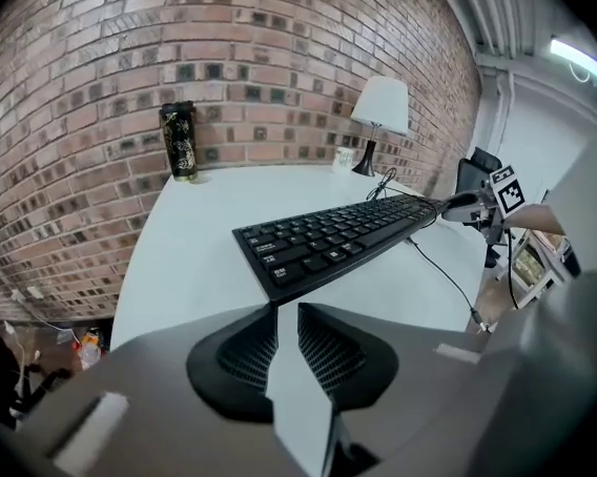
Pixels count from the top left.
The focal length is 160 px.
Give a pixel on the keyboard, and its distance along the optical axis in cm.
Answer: 350,235, 18 centimetres
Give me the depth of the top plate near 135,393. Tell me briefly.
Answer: I can't tell, because I don't see any top plate.
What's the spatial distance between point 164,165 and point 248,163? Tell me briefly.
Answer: The segment joining point 164,165 and point 248,163 has a length of 26 centimetres.
